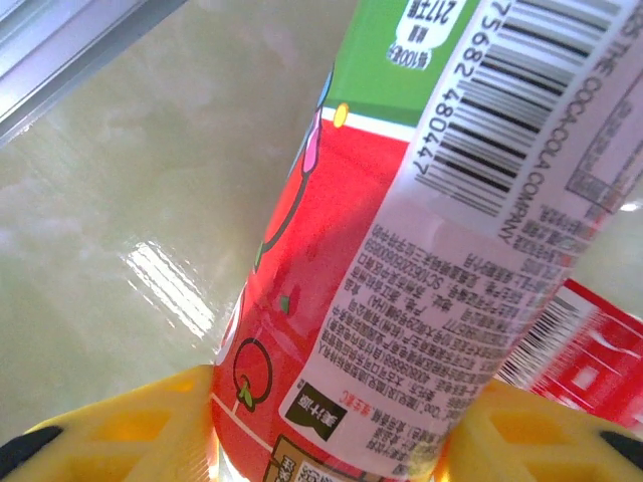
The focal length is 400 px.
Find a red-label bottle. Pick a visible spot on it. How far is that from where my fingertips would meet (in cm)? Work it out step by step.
Where the fingertips would meet: pixel (326, 364), depth ≈ 9.5 cm
Red-label bottle: pixel (402, 251), depth ≈ 5.5 cm
Forward = object depth - fingertip depth = 5.5 - 9.5 = -4.0 cm
Right of the fingertips ≈ 1.0 cm
Down from the fingertips ≈ -2.8 cm
Total distance = sqrt(forward^2 + right^2 + down^2) = sqrt((-4.0)^2 + 1.0^2 + (-2.8)^2) = 5.0 cm
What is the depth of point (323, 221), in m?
0.06
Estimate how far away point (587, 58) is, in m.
0.04
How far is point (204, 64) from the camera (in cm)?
12.7
